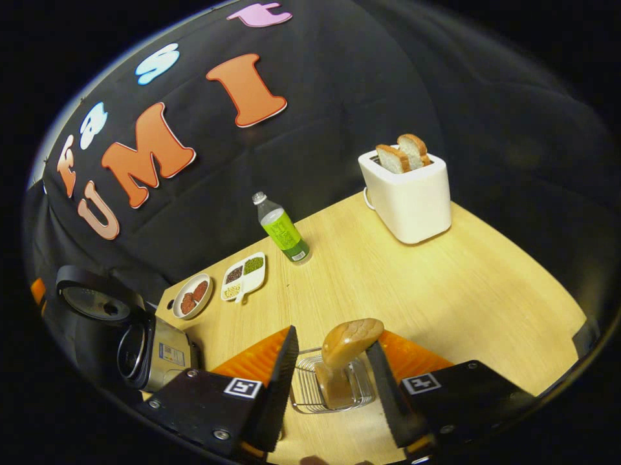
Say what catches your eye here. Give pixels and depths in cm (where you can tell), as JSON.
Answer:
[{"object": "wooden spoon", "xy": [344, 352], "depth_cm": 11.2}, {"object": "green bottle", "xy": [283, 231], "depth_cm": 43.0}, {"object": "toaster", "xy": [411, 197], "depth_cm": 28.8}, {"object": "wooden table", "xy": [460, 290], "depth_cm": 23.5}, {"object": "wire chopstick holder", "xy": [305, 390]}]

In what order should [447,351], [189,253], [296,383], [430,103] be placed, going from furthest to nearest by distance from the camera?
[189,253] > [430,103] > [296,383] > [447,351]

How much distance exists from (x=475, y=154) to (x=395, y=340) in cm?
69.7

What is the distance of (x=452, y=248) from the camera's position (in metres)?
0.303

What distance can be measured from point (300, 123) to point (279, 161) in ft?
0.479

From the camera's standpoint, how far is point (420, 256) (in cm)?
33.0

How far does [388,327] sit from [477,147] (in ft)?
2.121

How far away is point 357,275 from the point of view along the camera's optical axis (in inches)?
14.65

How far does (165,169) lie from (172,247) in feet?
1.140

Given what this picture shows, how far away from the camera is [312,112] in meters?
0.503

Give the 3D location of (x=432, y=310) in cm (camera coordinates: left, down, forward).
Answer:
(-17.3, 12.7, 23.8)

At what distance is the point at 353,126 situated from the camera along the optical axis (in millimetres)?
539

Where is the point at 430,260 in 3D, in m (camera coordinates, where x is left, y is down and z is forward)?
(-0.207, 0.055, 0.311)

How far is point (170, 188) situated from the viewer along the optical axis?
0.562 metres

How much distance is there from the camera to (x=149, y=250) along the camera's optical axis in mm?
658

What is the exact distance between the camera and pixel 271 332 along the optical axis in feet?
1.142

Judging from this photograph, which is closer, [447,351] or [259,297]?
[447,351]

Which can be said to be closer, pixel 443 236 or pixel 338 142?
pixel 443 236
